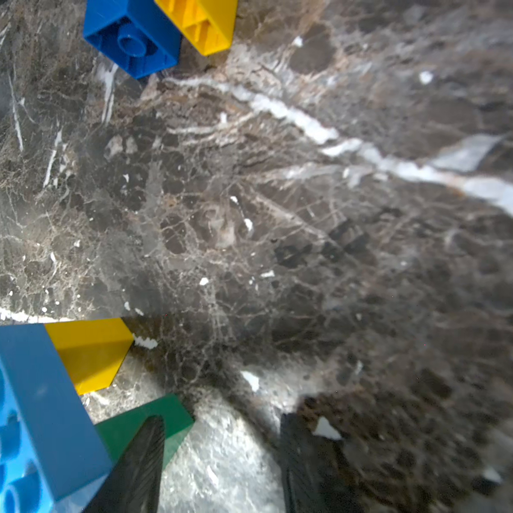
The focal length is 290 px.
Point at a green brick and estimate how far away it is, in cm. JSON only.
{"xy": [117, 430], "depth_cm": 10.3}
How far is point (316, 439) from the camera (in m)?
0.09
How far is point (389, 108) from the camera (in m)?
0.09
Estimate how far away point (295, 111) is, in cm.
10.5
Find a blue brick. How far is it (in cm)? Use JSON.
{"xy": [128, 29], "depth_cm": 12.9}
